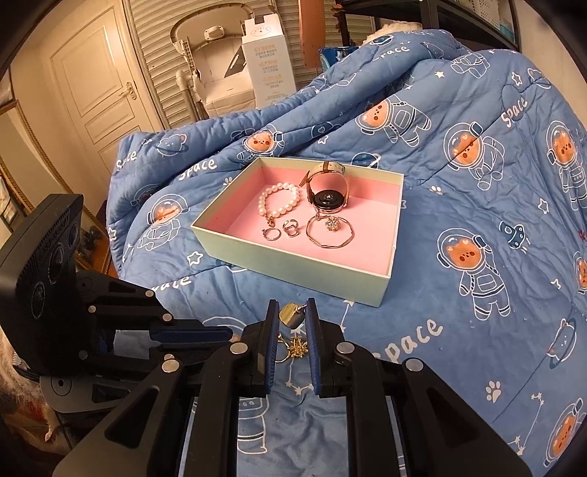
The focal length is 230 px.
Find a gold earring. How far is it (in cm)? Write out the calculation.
Position in the image: (290, 315)
Edges: (291, 329), (293, 303)
Size in the image = √((293 − 291)² + (329 − 303)²) = 26 px
Actual size ≈ 1.4 cm
Distance = focal length × actual size ÷ size in the image = 230 × 1.4 ÷ 26 = 12.4 cm
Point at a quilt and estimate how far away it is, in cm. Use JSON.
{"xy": [477, 184], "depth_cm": 23.1}
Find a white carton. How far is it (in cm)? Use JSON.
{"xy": [269, 62], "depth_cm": 43.5}
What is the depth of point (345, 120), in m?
0.325
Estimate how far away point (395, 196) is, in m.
0.253
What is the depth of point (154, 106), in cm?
102.9
